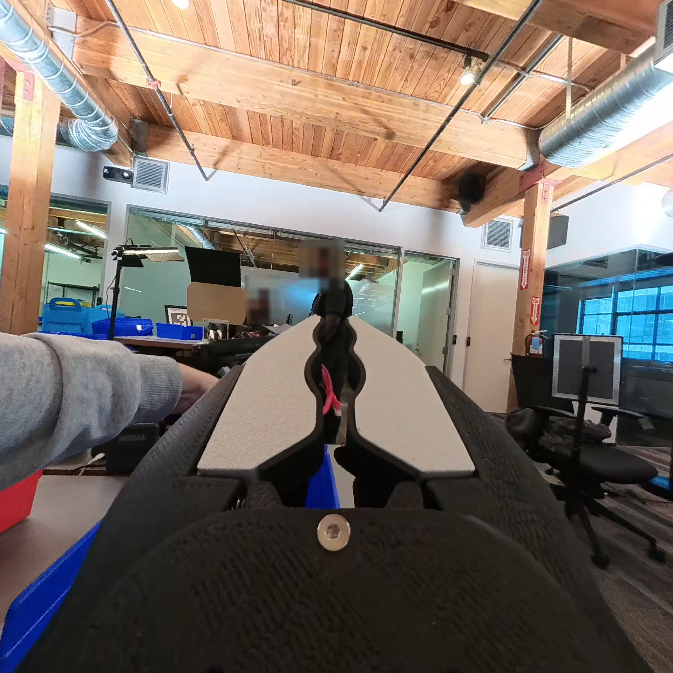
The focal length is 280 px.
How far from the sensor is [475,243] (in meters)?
4.415

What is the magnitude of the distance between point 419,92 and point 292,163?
1785 millimetres

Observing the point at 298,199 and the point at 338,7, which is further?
the point at 298,199

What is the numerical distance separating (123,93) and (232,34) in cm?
165.0

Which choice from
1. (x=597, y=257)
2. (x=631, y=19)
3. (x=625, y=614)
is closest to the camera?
(x=625, y=614)

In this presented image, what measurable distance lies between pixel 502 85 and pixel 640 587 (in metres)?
3.690

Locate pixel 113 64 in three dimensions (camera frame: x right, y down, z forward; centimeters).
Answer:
(-190.4, -231.6, 240.6)

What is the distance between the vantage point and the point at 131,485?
0.061 m

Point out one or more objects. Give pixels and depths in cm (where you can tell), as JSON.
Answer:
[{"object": "red cable", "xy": [329, 393]}, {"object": "red bin", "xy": [14, 498], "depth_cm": 35.4}]

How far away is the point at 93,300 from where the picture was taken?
388.7cm

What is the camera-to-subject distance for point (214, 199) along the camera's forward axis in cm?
378.0

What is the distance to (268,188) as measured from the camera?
3.888m

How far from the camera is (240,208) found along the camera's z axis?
3839 millimetres

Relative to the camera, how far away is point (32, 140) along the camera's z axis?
2298 mm

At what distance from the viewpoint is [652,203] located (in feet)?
11.059

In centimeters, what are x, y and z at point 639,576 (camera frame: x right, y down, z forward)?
(143.4, 113.7, 133.6)

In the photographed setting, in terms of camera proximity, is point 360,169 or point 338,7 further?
point 360,169

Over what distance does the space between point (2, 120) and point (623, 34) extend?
15.738 ft
